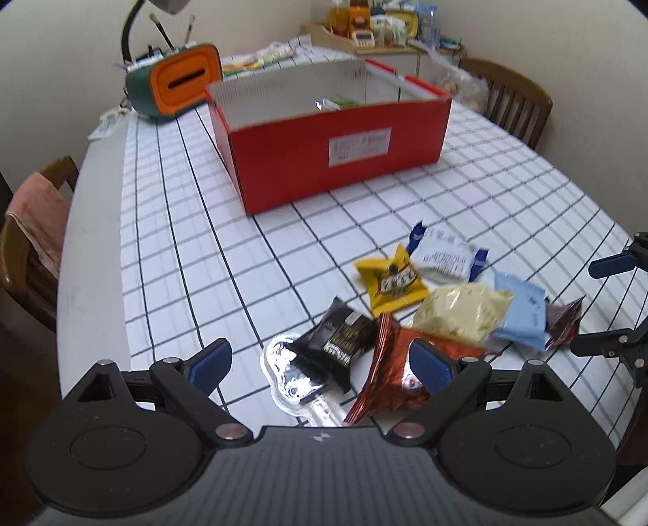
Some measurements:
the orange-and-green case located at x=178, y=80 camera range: 50.3 centimeters.
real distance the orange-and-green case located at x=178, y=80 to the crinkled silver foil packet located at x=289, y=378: 62.9 centimeters.
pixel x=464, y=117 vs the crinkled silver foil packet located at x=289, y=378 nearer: The crinkled silver foil packet located at x=289, y=378.
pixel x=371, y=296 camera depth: 26.5 centimeters.
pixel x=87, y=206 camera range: 38.6 centimeters.
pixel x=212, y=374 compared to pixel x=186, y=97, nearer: Pixel x=212, y=374.
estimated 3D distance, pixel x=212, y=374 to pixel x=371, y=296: 18.1 centimeters.
